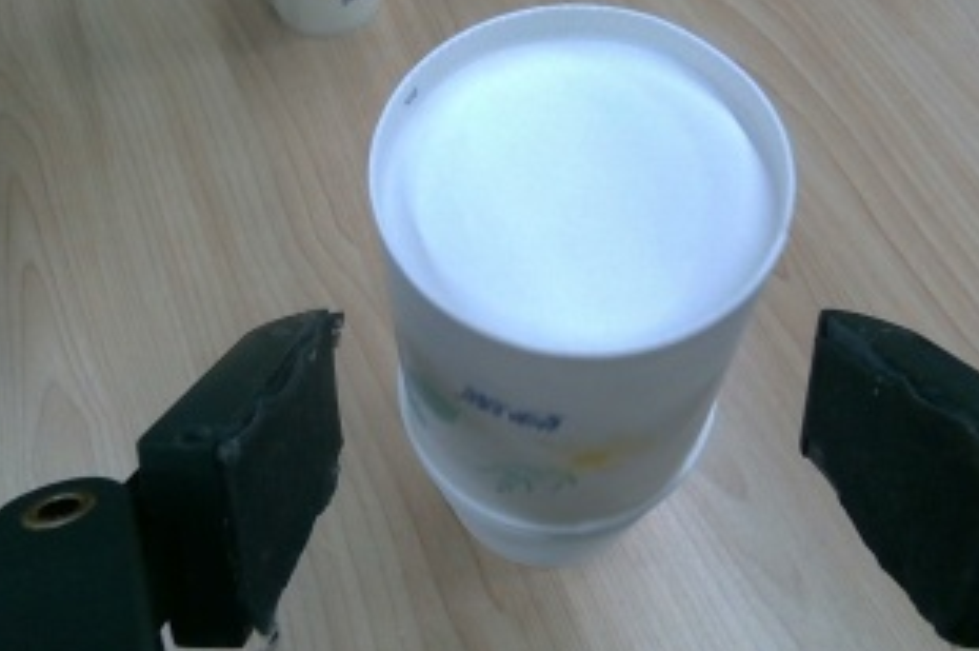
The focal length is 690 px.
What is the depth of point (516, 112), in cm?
11.4
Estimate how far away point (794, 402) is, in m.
0.259
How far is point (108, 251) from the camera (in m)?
0.292
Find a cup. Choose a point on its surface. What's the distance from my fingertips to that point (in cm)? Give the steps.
Where the fingertips would meet: at (570, 355), depth ≈ 11.2 cm
Cup: at (585, 184), depth ≈ 11.0 cm
Forward = object depth - fingertip depth = 11.0 - 11.2 = -0.2 cm
Right of the fingertips ≈ 0.2 cm
Down from the fingertips ≈ -2.7 cm
Total distance = sqrt(forward^2 + right^2 + down^2) = sqrt((-0.2)^2 + 0.2^2 + (-2.7)^2) = 2.7 cm
